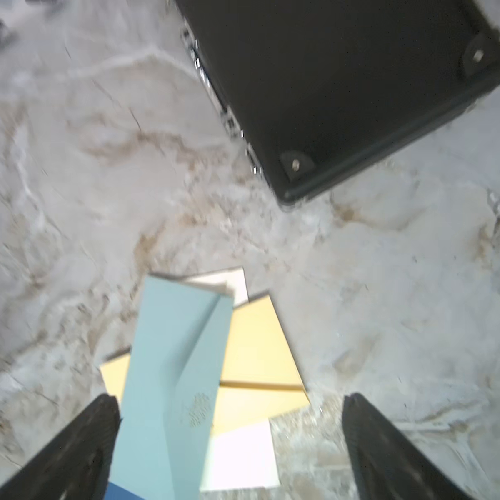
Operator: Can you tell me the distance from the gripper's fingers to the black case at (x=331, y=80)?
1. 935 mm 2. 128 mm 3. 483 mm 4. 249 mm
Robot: 4
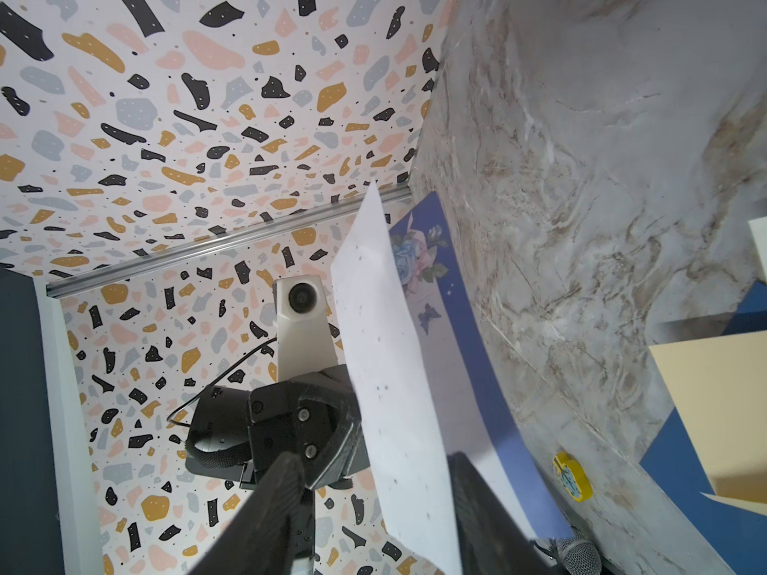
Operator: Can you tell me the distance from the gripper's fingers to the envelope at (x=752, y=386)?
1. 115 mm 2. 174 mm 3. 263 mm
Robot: 3
